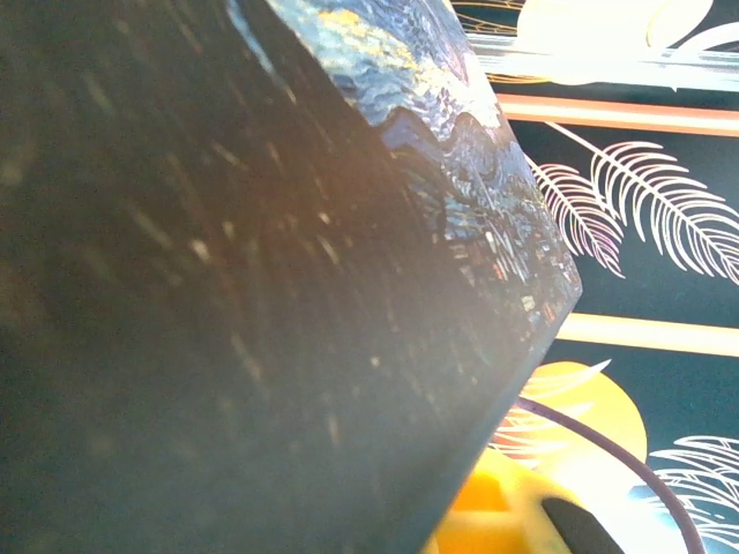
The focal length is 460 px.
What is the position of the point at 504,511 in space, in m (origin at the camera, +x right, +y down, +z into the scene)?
(0.018, 0.031, 0.060)

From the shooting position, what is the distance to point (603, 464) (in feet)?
2.226

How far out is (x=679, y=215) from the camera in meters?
0.715

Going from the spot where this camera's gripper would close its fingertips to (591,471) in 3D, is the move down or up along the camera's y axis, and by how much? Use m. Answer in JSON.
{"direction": "down", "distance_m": 0.254}

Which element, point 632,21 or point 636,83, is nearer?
point 632,21

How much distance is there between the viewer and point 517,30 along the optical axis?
2.319 feet

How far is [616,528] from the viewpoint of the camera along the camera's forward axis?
26.32 inches

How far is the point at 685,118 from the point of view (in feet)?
2.397

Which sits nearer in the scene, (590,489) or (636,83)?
(590,489)

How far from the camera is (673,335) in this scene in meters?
0.695

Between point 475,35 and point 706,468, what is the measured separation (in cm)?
75.3

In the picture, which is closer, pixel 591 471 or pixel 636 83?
pixel 591 471

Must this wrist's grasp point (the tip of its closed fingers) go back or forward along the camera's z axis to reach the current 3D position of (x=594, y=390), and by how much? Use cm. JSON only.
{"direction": "forward", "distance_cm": 59.9}

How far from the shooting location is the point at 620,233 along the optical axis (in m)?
0.718

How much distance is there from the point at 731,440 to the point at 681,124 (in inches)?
19.51

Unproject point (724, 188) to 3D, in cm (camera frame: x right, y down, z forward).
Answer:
(56.6, -14.4, 71.5)

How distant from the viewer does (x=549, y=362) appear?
27.58 inches

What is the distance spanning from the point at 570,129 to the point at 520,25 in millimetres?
181

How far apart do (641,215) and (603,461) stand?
15.17 inches

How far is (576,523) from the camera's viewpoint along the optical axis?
0.189 feet

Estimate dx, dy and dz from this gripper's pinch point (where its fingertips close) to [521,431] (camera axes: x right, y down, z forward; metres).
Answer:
(0.233, 0.196, 0.597)

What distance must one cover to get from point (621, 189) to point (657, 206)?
2.38 inches

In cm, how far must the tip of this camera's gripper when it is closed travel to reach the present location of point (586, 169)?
76.0

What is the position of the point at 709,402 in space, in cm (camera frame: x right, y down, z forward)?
(51.6, 18.5, 68.2)

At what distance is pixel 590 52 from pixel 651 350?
0.482m
